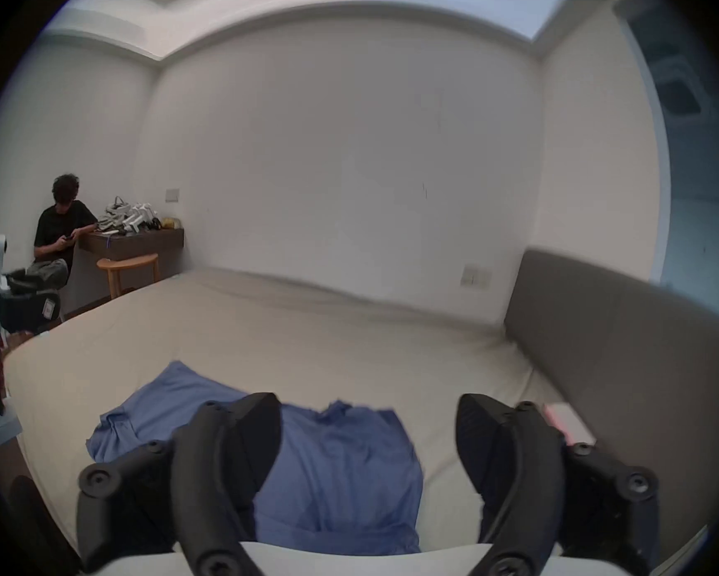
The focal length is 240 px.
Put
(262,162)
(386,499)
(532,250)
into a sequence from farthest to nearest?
(262,162) → (532,250) → (386,499)

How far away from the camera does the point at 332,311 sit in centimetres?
110.8

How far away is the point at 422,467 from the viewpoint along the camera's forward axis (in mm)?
392

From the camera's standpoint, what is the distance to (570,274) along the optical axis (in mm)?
711

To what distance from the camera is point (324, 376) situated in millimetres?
652

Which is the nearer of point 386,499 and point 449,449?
point 386,499

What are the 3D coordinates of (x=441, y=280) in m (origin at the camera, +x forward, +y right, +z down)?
(1.281, 0.468, -0.043)

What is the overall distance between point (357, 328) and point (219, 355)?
1.819ft

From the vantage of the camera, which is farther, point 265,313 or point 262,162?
point 262,162

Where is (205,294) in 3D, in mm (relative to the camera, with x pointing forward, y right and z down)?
(1017, -771, 28)

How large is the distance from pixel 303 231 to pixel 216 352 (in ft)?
2.852

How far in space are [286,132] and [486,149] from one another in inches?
45.46

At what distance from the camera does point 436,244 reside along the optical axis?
4.049 ft

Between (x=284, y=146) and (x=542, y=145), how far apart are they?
5.095ft

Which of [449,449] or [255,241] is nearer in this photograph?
[449,449]

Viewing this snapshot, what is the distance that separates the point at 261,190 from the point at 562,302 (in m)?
1.674

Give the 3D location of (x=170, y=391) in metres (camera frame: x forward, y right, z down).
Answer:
(0.430, -0.482, 0.256)

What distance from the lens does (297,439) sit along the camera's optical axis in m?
0.416

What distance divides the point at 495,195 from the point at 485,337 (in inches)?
30.83

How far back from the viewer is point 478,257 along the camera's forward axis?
1216 mm

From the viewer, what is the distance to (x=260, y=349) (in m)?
0.713

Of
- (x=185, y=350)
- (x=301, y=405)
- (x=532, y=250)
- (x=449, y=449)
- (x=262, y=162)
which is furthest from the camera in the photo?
(x=262, y=162)

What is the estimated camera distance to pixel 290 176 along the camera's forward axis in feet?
4.060
